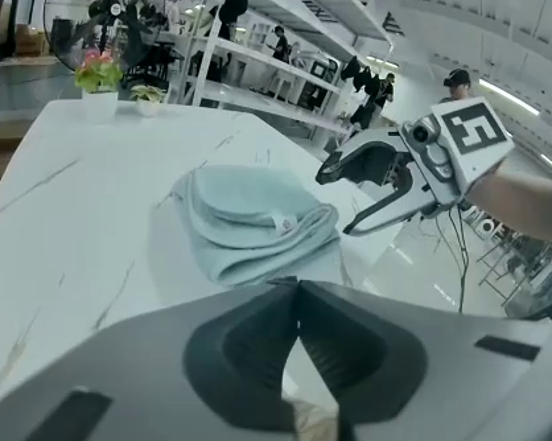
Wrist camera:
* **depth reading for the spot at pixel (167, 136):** 15 in.
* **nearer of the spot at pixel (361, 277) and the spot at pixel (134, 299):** The spot at pixel (134, 299).
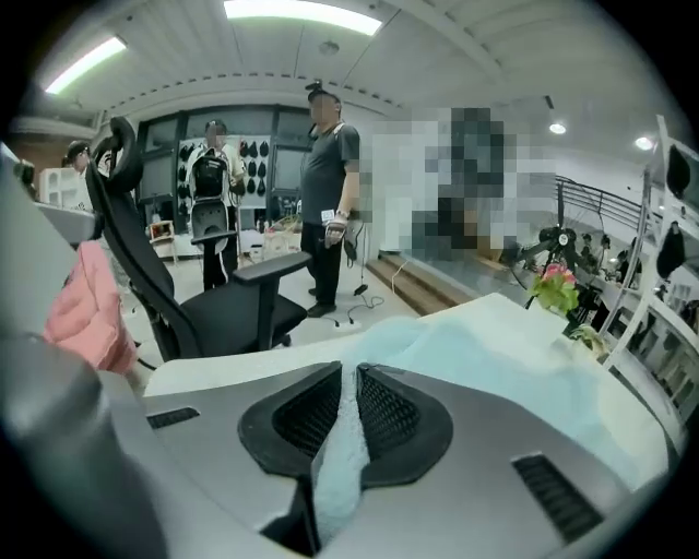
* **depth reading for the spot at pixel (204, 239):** 25 in.
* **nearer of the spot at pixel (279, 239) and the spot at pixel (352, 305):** The spot at pixel (352, 305).
